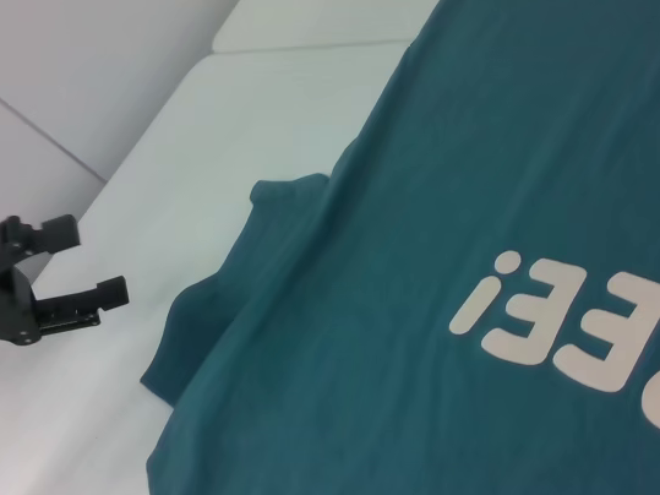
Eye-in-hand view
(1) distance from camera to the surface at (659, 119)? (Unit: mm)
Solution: Somewhere near 367 mm.
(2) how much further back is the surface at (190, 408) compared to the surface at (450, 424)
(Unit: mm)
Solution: It's 112 mm farther away.
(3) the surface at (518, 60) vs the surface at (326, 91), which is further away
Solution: The surface at (326, 91), it's more distant.
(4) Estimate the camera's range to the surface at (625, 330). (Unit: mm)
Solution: The surface at (625, 330) sits about 316 mm away.
